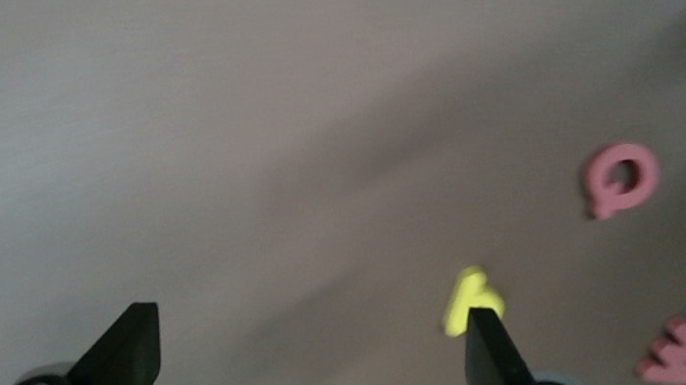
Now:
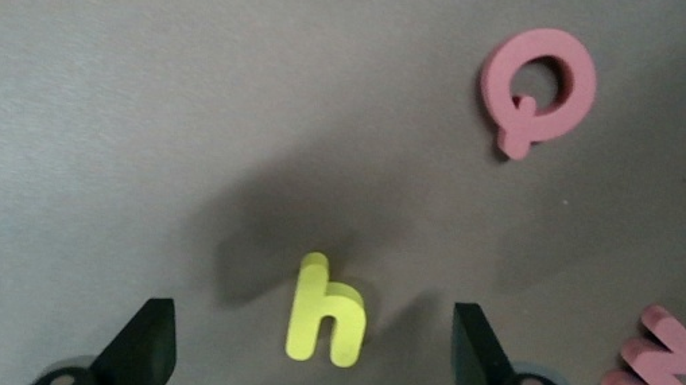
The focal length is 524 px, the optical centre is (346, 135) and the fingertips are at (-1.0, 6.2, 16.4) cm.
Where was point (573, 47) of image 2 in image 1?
[647, 155]
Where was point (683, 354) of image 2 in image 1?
out of view
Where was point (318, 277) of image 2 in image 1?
[473, 283]
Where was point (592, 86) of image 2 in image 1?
[656, 180]
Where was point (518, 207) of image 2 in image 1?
[597, 248]
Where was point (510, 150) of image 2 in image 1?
[598, 213]
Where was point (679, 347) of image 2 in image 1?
out of view
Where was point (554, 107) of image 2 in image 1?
[629, 189]
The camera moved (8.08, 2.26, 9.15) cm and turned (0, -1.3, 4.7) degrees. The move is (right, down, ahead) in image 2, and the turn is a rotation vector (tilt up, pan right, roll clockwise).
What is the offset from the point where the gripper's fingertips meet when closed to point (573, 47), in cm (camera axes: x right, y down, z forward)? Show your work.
Same point in image 1: (647, 155)
Lens distortion: small
Without the rotation = (647, 155) rotated by (0, 1.3, -4.7) degrees = (664, 130)
Parallax in x = 664 − 573 = 91 px
Pixels from centre = 664 − 346 = 318 px
Depth = (focal length × move right − pixels from centre × move ahead) / parallax = (524 × 8.08 − 318 × 9.15) / 91 = (4233.92 − 2909.7) / 91 = 1324.22 / 91 = 14.6 cm
Right of the camera = (x − centre x) × depth / focal length = (573 − 346) × 14.6 / 524 = 6.3 cm
Down from the camera = (y − centre y) × depth / focal length = (47 − 135) × 14.6 / 524 = -2.5 cm
Offset = (right, down, depth) − fingertips = (6.3, -2.5, 14.6) − (-1.0, 6.2, 16.4) = (7.3, -8.7, -1.8) cm
Between the fingers? no
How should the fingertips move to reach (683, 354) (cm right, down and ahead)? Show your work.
Same point in image 1: out of view, so can't triangulate
Estimated depth ≈ 17.1 cm
Right of the camera ≈ 11.1 cm
Down from the camera ≈ 7.3 cm
Offset = (right, down, depth) − fingertips = (11.1, 7.3, 17.1) − (-1.0, 6.2, 16.4) = (12.1, 1.1, 0.7) cm
Between the fingers? no
